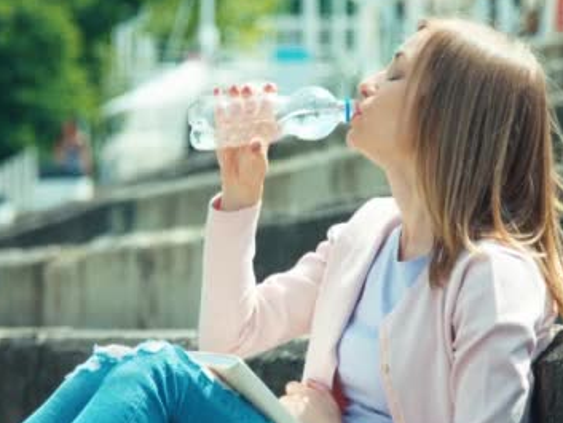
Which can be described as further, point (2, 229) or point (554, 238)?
point (2, 229)

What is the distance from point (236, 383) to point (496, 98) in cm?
75

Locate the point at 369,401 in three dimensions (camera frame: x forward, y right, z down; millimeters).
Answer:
(3750, 175, 378)

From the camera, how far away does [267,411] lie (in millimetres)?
3629

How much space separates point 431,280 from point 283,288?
74 centimetres

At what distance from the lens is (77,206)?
15.1 meters

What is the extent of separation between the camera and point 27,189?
2469 cm

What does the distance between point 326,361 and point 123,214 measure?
903 cm

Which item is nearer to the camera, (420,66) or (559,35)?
(420,66)

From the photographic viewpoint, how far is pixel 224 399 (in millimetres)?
3621

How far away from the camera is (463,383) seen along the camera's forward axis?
338 cm

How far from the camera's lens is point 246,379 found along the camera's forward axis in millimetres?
3636

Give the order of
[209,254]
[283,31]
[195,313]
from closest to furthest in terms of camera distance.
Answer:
[209,254] → [195,313] → [283,31]

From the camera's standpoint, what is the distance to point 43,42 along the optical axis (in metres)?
42.8

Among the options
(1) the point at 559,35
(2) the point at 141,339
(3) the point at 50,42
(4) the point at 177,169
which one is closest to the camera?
(2) the point at 141,339

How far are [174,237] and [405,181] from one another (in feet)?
14.0

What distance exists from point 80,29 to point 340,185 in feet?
134

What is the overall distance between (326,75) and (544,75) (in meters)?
18.5

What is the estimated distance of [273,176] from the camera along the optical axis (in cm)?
996

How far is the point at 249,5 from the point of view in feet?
207

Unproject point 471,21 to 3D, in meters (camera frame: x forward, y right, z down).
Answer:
(3.81, 0.38, -0.38)

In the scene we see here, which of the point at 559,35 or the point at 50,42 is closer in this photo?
the point at 559,35

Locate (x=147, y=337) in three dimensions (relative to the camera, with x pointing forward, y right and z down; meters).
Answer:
(5.59, -0.40, 0.37)
